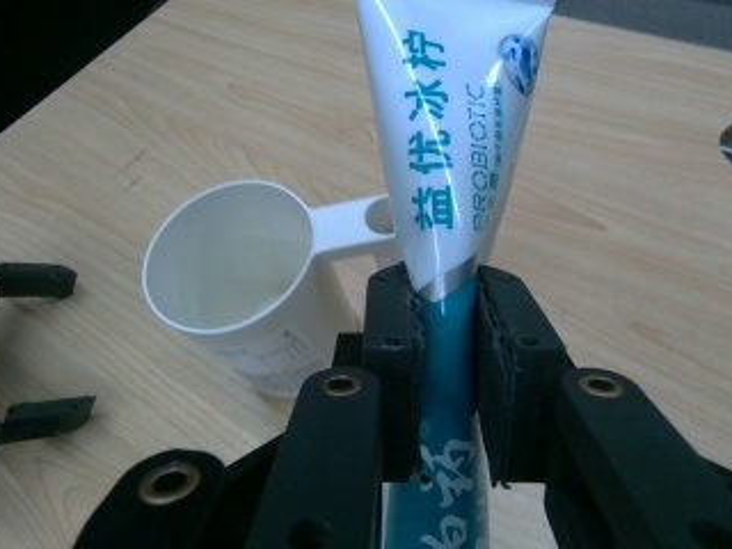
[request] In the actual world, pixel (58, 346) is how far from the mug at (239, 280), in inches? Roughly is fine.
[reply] 6 in
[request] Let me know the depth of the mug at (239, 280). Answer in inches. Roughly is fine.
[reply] 10 in
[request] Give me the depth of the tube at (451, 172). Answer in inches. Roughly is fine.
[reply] 3 in
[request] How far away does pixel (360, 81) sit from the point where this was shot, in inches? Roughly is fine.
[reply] 16 in
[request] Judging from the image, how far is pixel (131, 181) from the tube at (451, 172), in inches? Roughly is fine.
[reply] 14 in
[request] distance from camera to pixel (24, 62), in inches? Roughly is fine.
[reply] 50 in
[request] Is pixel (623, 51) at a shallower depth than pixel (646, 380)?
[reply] no
